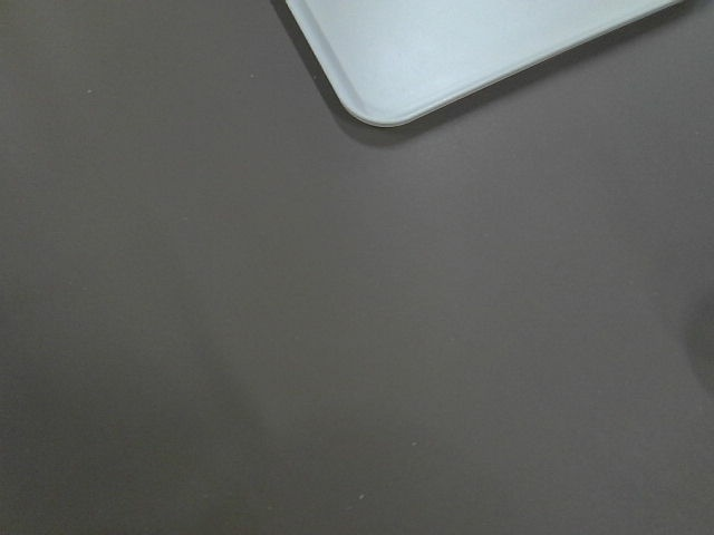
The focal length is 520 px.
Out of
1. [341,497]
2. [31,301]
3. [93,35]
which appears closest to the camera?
[341,497]

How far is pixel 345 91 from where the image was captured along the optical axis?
344 mm

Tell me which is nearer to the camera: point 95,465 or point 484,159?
point 95,465

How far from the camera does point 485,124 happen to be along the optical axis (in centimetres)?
34.5

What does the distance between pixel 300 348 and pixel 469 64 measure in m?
0.220

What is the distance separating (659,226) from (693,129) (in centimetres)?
7.6

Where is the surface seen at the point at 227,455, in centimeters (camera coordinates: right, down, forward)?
(-7.4, 10.5, 29.6)

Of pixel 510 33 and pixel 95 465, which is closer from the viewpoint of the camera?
pixel 95 465

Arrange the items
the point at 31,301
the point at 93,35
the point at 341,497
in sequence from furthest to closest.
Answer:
the point at 93,35 → the point at 31,301 → the point at 341,497

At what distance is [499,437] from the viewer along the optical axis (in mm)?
300

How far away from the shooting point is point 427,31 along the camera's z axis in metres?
0.357

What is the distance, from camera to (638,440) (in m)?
0.301

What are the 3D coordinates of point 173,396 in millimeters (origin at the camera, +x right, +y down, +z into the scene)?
(-107, 73, 303)

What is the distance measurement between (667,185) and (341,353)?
0.237m

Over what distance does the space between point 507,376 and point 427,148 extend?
6.00 inches

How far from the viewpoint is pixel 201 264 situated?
0.321 m

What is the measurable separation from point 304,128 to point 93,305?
17.2 centimetres

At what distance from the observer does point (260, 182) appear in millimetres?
334

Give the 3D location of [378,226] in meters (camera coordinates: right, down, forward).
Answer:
(0.013, -0.028, 0.328)

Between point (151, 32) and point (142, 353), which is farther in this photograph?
point (151, 32)

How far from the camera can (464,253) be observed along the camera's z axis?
1.065 feet

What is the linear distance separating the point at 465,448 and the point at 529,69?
0.253 metres

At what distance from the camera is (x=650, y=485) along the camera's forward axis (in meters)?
0.295
